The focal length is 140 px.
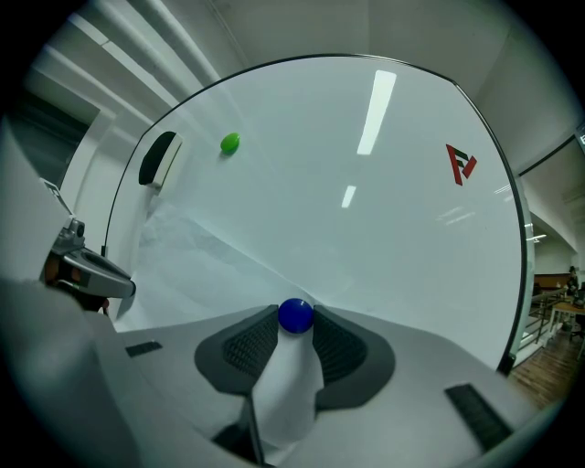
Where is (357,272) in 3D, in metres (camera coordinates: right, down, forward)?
(0.050, 0.030, 0.102)

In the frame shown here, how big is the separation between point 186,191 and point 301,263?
0.19m

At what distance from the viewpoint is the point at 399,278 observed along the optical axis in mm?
93

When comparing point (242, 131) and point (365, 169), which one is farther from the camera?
point (242, 131)

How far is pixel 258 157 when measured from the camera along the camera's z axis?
143 mm

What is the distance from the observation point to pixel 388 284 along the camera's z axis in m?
0.09

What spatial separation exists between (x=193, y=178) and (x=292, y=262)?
187 mm

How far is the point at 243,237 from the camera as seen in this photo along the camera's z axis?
0.13 meters

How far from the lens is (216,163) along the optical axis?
0.523ft

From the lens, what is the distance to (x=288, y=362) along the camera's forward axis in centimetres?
9.9

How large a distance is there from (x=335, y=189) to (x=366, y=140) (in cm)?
7.1

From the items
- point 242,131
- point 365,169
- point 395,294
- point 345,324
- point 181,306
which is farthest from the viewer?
point 242,131

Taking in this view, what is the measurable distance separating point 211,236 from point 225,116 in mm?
213

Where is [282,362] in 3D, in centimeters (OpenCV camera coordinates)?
(-1.0, 11.7, 10.0)

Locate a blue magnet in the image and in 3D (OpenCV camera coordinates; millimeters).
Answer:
(294, 313), at (0, 64, 103)

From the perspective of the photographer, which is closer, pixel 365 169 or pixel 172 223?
pixel 365 169

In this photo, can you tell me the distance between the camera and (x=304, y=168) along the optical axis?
0.418 ft

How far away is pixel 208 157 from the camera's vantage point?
0.17m
